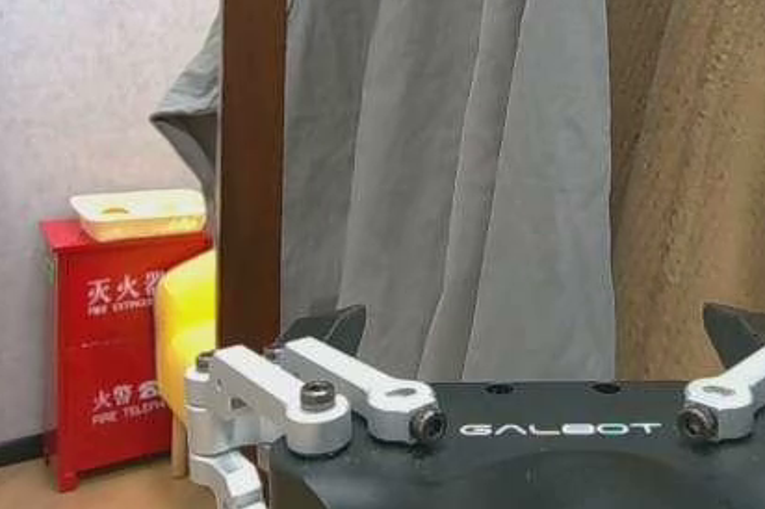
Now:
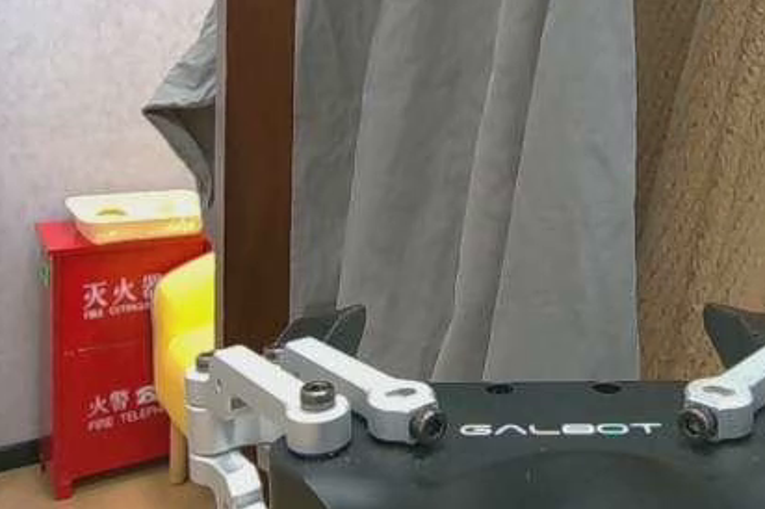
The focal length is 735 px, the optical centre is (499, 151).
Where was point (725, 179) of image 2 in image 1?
[694, 159]
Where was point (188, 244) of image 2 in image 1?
[189, 242]
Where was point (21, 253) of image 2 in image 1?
[26, 251]
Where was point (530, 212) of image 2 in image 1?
[511, 186]
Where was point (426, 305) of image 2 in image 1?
[420, 283]
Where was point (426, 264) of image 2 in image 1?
[420, 245]
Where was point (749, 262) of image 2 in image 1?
[717, 236]
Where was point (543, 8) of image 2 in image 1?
[523, 0]
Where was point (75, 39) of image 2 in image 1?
[79, 41]
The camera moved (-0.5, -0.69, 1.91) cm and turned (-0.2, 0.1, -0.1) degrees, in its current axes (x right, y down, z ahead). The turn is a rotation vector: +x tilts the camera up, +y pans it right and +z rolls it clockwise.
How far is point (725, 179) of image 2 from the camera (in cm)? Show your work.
Same point in image 1: (694, 159)
Lens distortion: small
Corrected for the turn = (694, 159) rotated by (0.2, -0.1, 0.1) degrees = (693, 157)
Disparity in x = 693 - 725 = -32 px
Pixels from centre = 693 - 499 = 194 px
Depth = (focal length * move right - pixels from centre * move ahead) / disparity = (735 * (-0.5) - 194 * 1.91) / (-32) = (-367.5 - 370.54) / (-32) = -738.04 / (-32) = 23.1 cm
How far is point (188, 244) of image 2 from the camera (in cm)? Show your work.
Same point in image 1: (189, 242)
Lens distortion: small
Corrected for the turn = (189, 242) rotated by (0.2, -0.1, 0.1) degrees = (187, 239)
Disparity in y = 239 - 244 = -5 px, too small to triangulate
Depth ~ 144.6 cm
